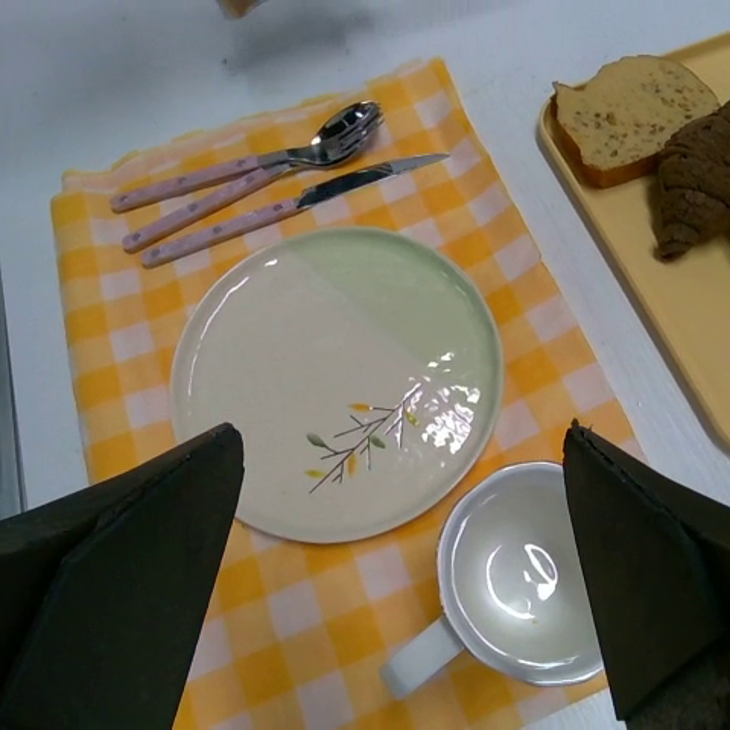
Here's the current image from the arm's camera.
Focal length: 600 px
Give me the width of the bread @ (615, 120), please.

11.3cm.

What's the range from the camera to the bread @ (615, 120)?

41.8cm.

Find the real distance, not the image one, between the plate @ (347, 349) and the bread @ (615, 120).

24.8cm.

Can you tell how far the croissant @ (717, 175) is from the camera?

37.2cm.

